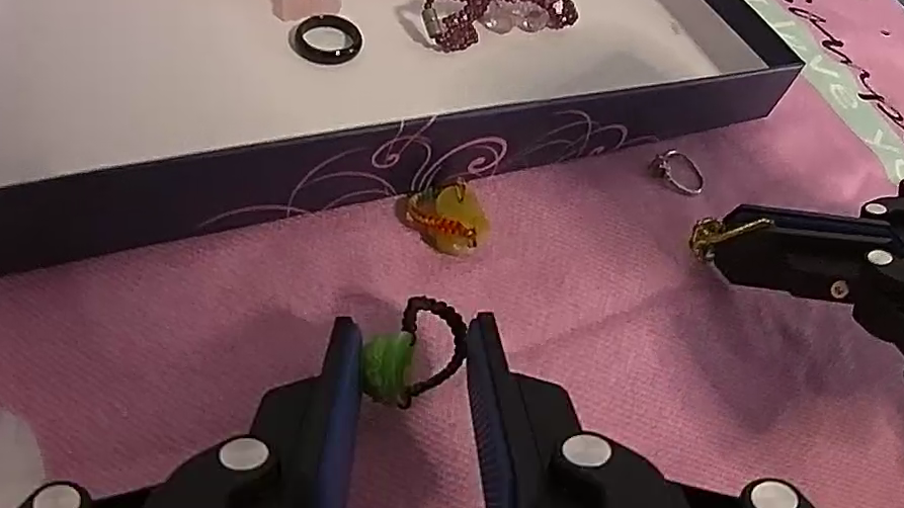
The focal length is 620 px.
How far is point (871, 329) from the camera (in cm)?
12.2
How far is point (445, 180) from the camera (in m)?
0.17
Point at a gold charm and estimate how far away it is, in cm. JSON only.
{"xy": [705, 233], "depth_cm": 16.9}
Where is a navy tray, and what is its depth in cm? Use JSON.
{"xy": [203, 223], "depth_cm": 14.4}
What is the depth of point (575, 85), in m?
0.22
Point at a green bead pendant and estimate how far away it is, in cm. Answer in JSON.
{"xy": [383, 369], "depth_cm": 11.9}
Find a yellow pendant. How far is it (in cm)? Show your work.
Pixel: (448, 225)
Endpoints: (417, 232), (484, 210)
Size in pixels = √((484 - 417)² + (232 - 210)²) = 71 px
Real size ≈ 1.9 cm
Distance = focal length × real size / size in pixels = 620 × 1.9 / 71 = 16.6 cm
